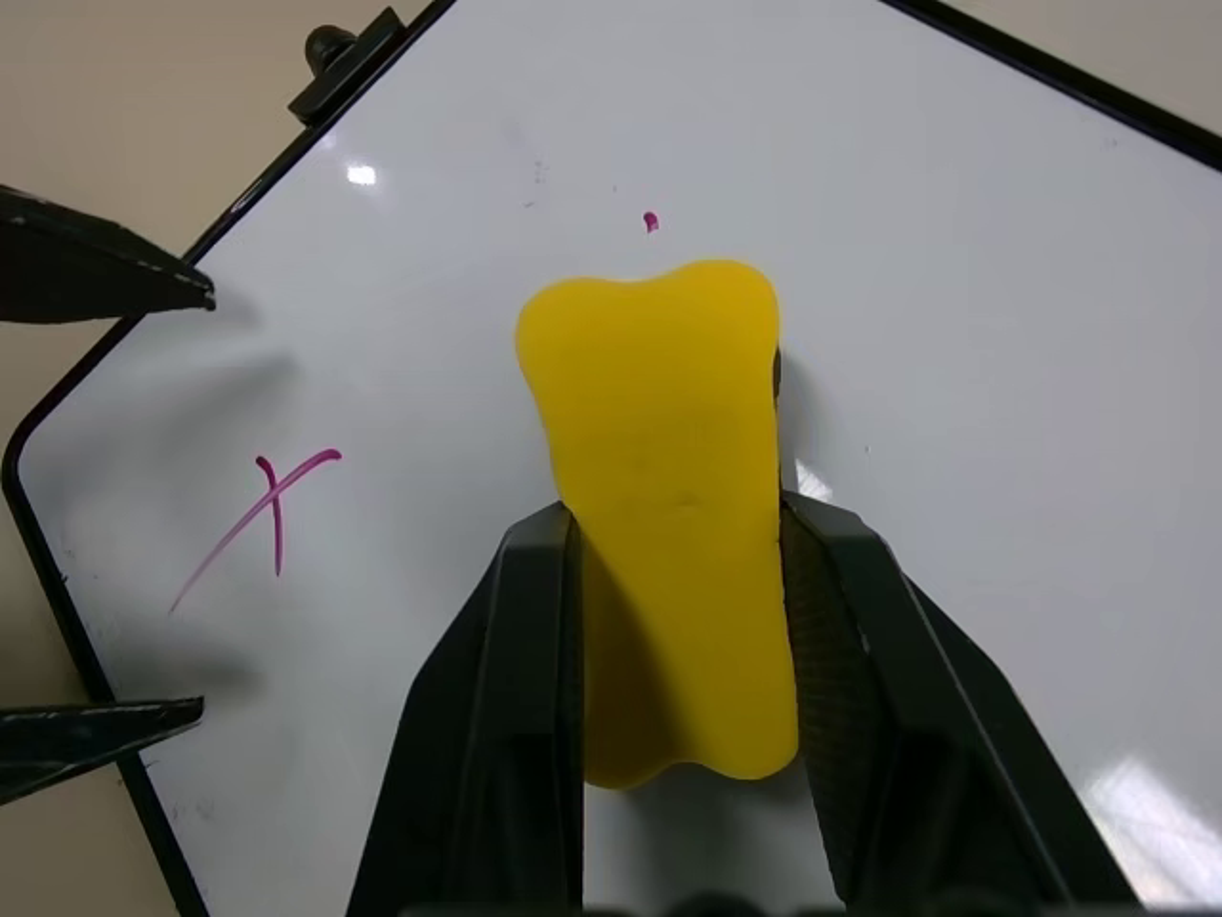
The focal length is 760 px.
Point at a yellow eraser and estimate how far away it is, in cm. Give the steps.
Location: (659, 440)
Endpoints: (643, 280), (678, 762)
Span in the image = √((678 - 643)² + (762 - 280)²) = 483 px
Actual span ≈ 6.1 cm
Distance = focal length · actual span / span in the image = 760 · 6.1 / 483 = 9.6 cm
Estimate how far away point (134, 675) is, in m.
0.14
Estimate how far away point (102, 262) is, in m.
0.13
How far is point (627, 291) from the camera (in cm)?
10.0
